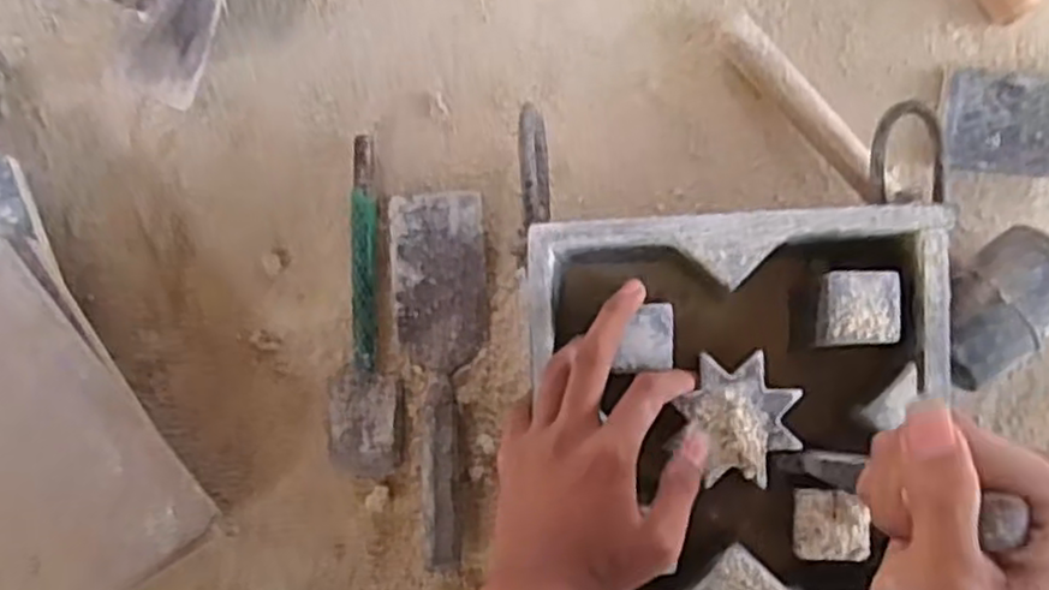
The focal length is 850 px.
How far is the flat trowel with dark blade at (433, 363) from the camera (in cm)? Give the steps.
Edge pixels: (435, 191), (448, 574)
Actual size ≈ 27.2 cm
Size in the image = √((448 - 435)² + (574 - 191)²) = 383 px
Depth = focal length · actual size / size in the image = 850 · 27.2 / 383 = 60.4 cm
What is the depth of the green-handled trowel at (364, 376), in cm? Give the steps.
Edge pixels: (364, 135), (364, 478)
Actual size ≈ 25.2 cm
Size in the image = 478 - 135 = 343 px
Depth = focal length · actual size / size in the image = 850 · 25.2 / 343 = 62.4 cm
